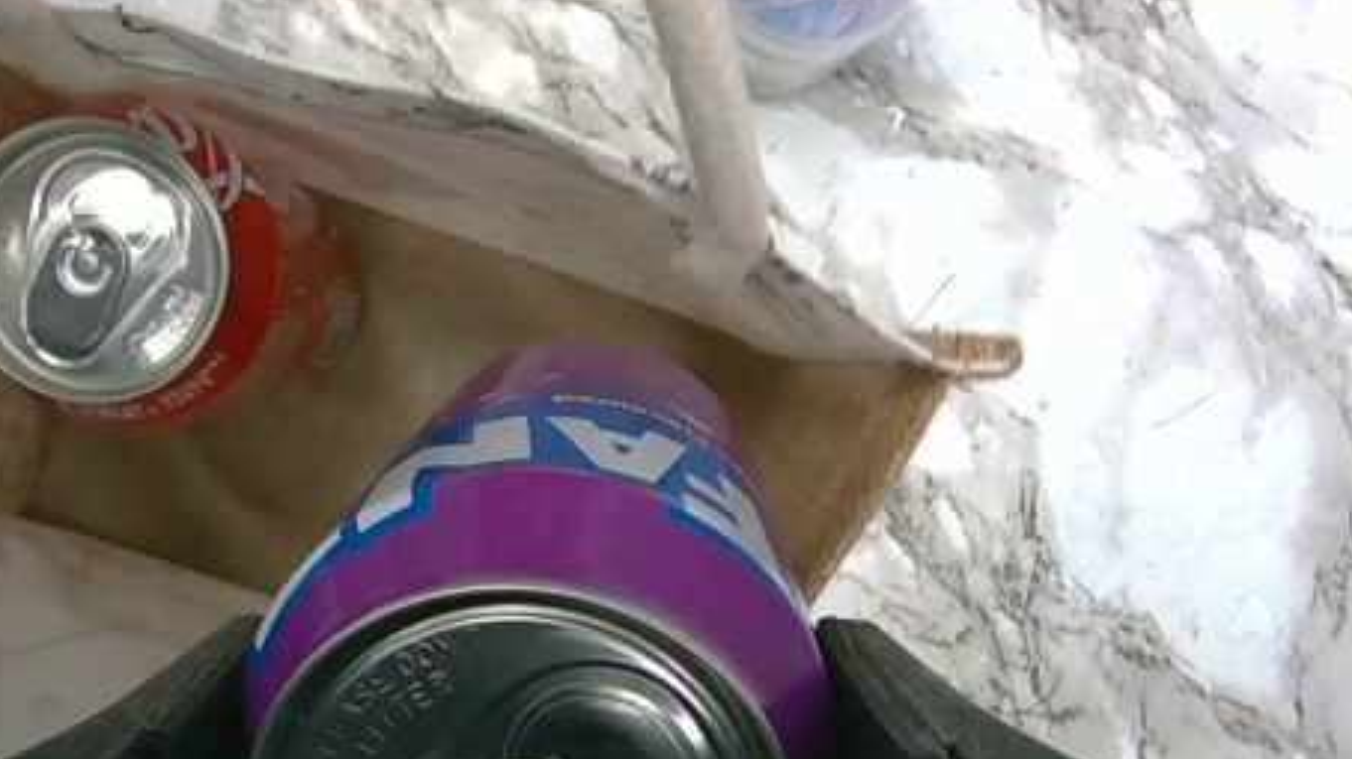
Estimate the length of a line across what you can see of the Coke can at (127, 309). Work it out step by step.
Physical size ≈ 5.7 cm
Opposite edges: (66, 408), (226, 150)
Size in pixels = √((226 − 66)² + (408 − 150)²) = 304 px
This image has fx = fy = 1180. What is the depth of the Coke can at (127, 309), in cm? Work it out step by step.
Depth = focal length × physical size / size in pixels = 1180 × 5.7 / 304 = 22.1 cm
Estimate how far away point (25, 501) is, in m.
0.322
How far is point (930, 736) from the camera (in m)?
0.101
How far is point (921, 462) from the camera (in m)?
0.350
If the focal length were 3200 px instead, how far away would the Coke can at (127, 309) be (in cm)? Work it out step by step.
Depth = focal length × physical size / size in pixels = 3200 × 5.7 / 304 = 60.0 cm
